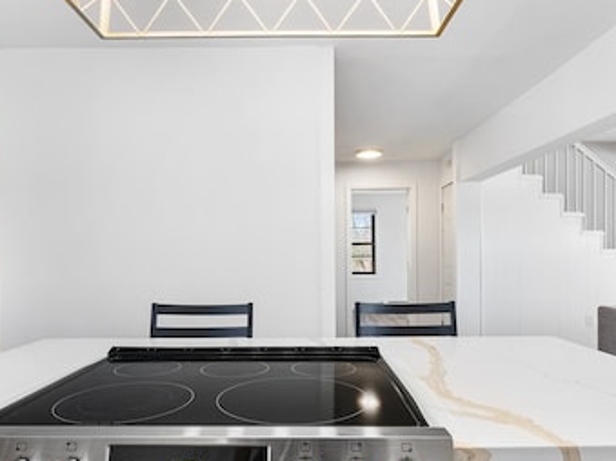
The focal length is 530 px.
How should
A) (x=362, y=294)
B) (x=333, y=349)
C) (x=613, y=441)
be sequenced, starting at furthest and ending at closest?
(x=362, y=294) > (x=333, y=349) > (x=613, y=441)

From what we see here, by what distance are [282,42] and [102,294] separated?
5.42 ft

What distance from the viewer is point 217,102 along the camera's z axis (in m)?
2.89

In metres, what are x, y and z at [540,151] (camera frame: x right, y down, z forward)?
(1.62, -0.54, 3.78)

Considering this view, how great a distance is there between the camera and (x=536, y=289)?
5.44 metres

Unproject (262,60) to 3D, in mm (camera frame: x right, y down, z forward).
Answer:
(-247, -907, 2905)

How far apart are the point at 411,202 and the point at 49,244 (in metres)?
4.83

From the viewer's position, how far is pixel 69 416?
86 cm

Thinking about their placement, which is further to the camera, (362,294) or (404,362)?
(362,294)

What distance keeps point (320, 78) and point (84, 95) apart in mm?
1278

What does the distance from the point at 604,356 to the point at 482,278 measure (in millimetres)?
4182

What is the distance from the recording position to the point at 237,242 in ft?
9.42

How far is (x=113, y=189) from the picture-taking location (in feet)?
9.36

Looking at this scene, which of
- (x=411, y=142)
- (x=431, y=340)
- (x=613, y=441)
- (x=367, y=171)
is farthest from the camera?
(x=367, y=171)

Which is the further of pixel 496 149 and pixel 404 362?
pixel 496 149

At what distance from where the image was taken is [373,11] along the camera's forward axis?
2544 mm

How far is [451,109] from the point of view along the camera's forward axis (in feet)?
14.0

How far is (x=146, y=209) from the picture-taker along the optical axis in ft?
9.37

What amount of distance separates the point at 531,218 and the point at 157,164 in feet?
13.4

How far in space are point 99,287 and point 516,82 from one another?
2.88 meters

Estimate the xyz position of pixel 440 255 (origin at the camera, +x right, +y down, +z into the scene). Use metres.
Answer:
(1.62, 0.31, 6.54)

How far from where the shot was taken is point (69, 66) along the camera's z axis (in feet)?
9.46
